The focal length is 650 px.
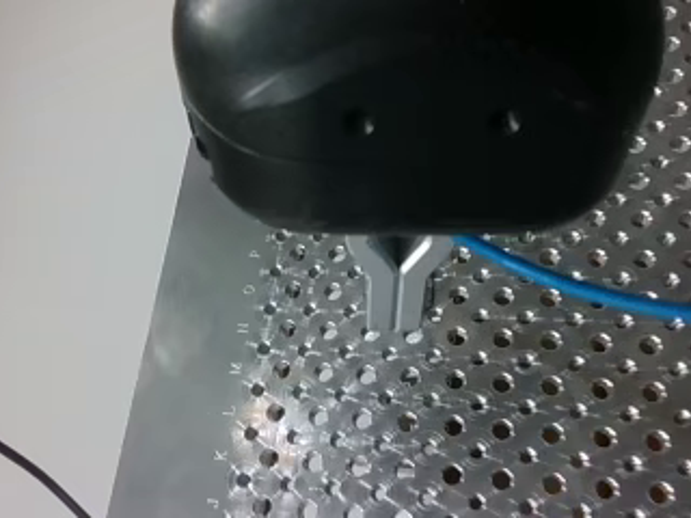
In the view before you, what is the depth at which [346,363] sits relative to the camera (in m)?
0.303

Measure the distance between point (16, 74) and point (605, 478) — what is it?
0.415 meters

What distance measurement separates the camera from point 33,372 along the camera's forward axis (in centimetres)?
33.5

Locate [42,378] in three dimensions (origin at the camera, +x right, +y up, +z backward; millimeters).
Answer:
(-154, -61, -332)

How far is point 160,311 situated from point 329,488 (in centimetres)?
12.3

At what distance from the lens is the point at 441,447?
0.279 metres

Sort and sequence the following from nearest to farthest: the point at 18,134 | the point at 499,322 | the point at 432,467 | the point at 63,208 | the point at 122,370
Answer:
the point at 432,467 < the point at 499,322 < the point at 122,370 < the point at 63,208 < the point at 18,134

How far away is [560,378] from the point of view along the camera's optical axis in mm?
282

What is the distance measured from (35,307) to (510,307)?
247mm

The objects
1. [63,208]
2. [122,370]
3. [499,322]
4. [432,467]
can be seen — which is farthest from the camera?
[63,208]

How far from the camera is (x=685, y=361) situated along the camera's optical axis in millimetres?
275

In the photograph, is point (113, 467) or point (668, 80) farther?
point (668, 80)

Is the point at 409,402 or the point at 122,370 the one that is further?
the point at 122,370

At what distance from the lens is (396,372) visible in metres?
0.296

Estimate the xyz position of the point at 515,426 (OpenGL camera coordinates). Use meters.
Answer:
(0.072, -0.071, -0.277)

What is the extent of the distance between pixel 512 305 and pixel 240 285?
132 millimetres

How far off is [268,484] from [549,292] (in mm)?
152

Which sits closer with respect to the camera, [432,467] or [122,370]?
[432,467]

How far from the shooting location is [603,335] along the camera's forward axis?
28.6 cm

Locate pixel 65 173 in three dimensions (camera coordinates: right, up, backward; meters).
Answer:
(-0.164, 0.050, -0.387)

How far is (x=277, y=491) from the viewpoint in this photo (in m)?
0.284

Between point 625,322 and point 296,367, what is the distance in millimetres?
148

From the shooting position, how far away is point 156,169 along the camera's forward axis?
1.228 feet
